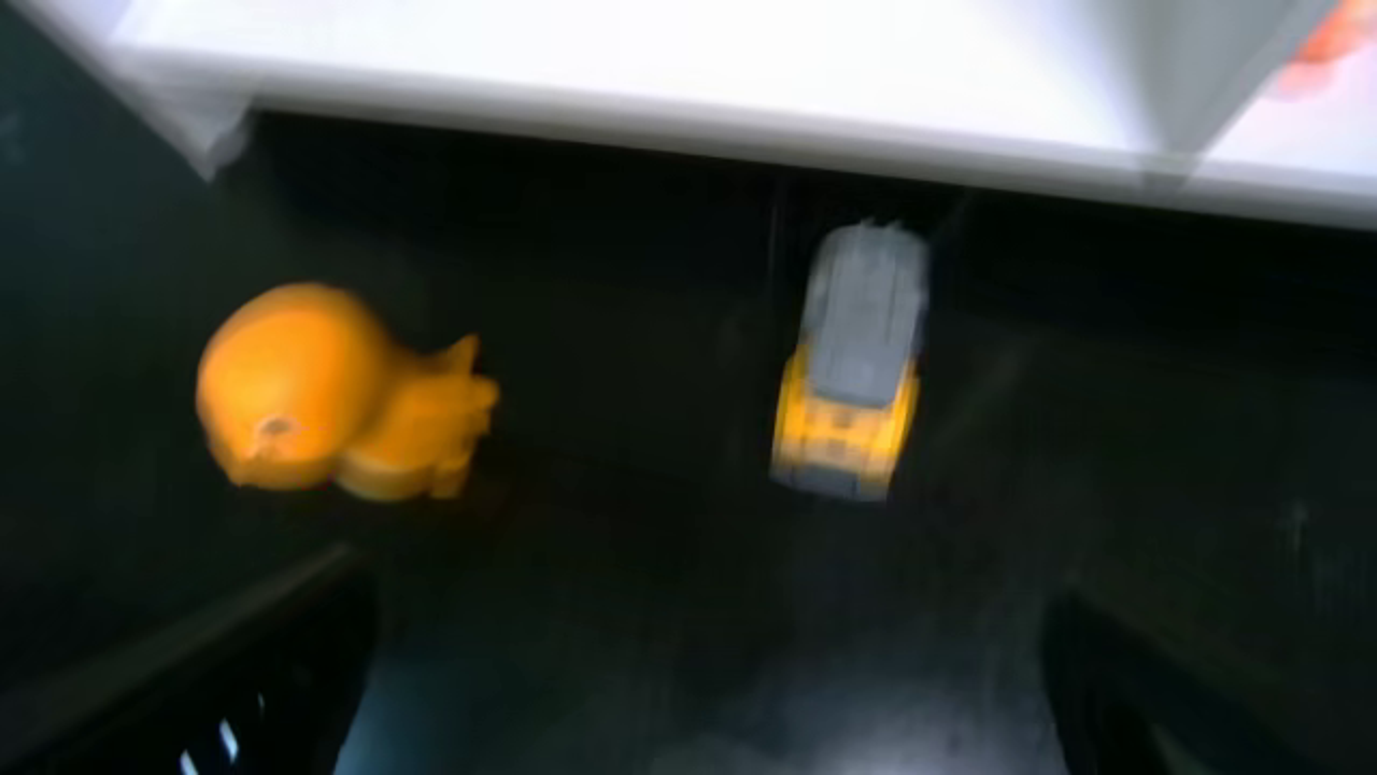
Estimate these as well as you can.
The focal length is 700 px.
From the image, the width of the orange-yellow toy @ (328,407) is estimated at 7.4 centimetres.
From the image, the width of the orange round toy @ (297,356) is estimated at 6.2 centimetres.
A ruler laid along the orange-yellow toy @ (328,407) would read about 12.6 centimetres.
